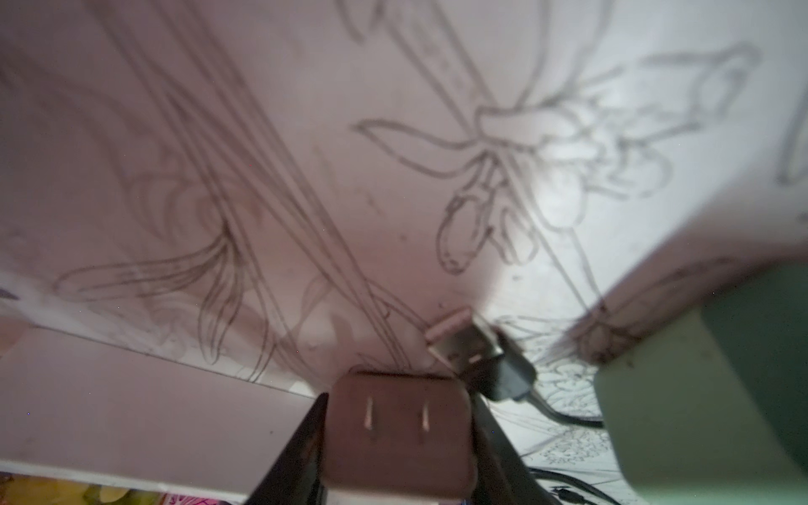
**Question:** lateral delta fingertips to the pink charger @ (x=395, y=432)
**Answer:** Close to 0.1 cm to the left.

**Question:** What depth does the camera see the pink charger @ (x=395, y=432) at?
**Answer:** I'd say 7.5 cm.

